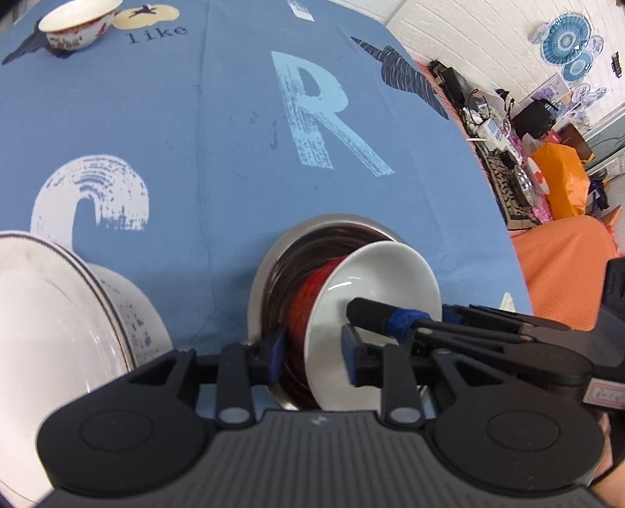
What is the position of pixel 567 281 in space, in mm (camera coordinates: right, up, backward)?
(694, -63, -609)

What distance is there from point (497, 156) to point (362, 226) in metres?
0.825

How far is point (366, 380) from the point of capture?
9.3 cm

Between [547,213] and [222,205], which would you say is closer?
[222,205]

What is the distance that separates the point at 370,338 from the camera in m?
0.175

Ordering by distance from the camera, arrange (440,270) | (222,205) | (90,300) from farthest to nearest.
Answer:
(440,270), (222,205), (90,300)

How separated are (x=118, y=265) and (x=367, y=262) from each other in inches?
6.31

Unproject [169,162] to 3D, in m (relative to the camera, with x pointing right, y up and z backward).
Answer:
(-0.121, 0.077, -0.198)

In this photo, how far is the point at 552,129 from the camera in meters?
1.104

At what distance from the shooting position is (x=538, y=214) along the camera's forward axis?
0.764 meters

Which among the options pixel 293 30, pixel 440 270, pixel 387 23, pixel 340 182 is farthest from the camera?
pixel 387 23

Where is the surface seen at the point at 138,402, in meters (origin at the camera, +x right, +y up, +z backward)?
(-0.046, -0.035, -0.055)

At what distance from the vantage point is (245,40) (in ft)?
0.974

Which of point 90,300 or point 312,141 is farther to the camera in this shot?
point 312,141

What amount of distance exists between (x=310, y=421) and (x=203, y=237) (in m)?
0.166

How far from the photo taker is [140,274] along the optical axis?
0.164 meters

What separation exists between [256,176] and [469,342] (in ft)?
0.647

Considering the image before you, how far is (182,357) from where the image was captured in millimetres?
85

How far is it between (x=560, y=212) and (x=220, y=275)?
1.193 m

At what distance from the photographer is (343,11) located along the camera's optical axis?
505 millimetres

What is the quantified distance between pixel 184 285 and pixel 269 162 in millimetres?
128

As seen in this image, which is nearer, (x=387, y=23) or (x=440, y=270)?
(x=440, y=270)

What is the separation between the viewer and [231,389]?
0.069 meters
